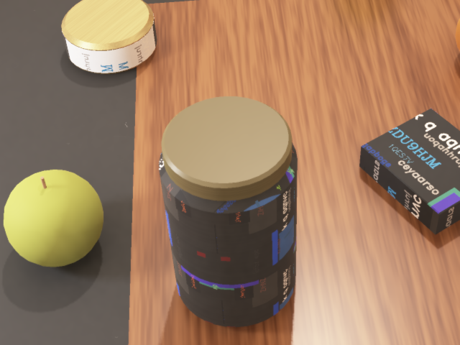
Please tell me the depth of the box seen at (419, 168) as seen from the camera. ~66.2cm.
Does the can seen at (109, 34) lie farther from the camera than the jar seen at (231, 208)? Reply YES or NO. YES.
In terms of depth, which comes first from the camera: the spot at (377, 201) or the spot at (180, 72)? The spot at (377, 201).
